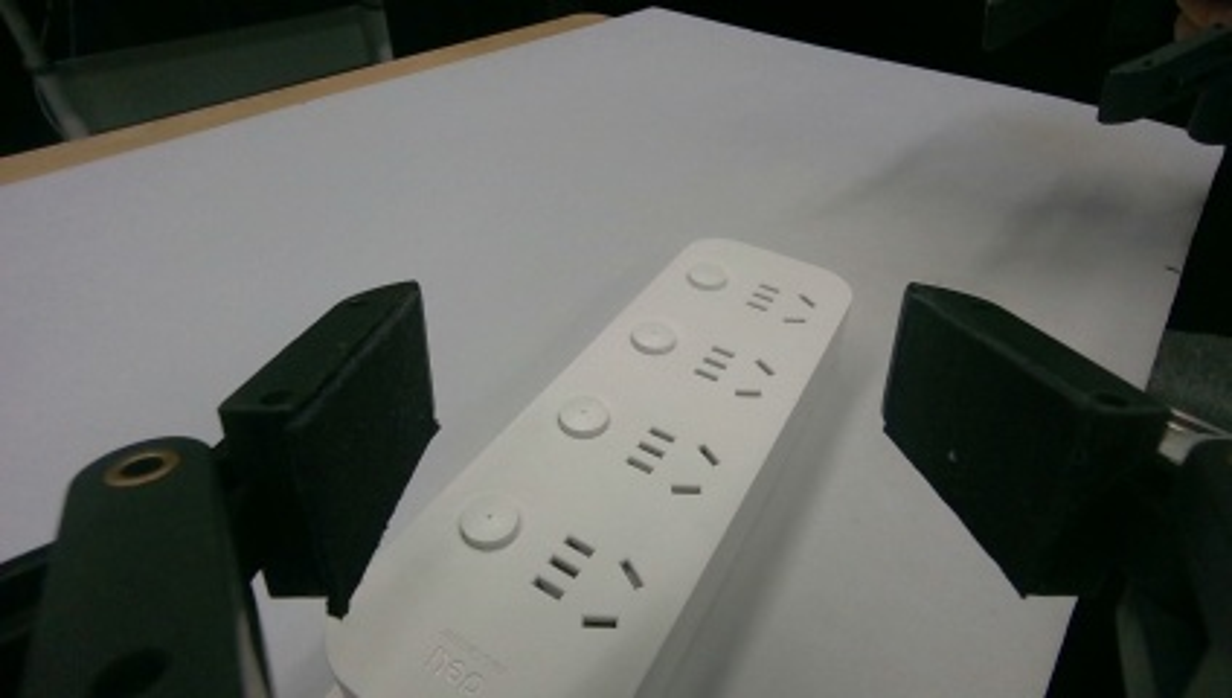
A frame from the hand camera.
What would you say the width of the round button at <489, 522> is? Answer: roughly 1.5 centimeters
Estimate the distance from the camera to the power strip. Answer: roughly 14.6 centimeters
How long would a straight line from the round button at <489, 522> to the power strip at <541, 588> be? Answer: roughly 2.2 centimeters
